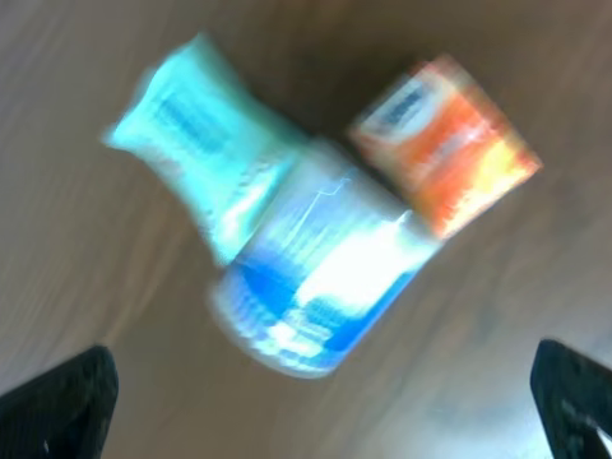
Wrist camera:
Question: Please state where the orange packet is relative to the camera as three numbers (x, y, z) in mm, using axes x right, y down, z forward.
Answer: (58, -44, 200)

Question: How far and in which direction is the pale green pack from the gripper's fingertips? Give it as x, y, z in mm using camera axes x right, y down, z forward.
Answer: (-63, -88, 154)

